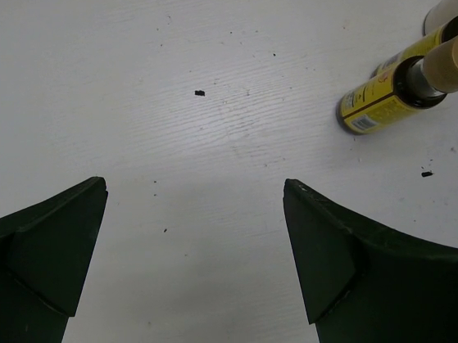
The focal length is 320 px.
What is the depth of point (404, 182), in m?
0.31
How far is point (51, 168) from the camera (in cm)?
32.8
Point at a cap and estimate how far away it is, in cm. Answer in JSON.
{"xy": [448, 64], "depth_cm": 17.0}
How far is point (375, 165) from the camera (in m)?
0.31
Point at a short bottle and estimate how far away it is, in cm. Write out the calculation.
Location: (415, 85)
Opposite edges: (399, 63), (420, 110)
Size in pixels = √((420 - 399)² + (110 - 63)²) = 51 px
Physical size ≈ 3.5 cm
Depth = focal length × physical size / size in pixels = 320 × 3.5 / 51 = 22.0 cm
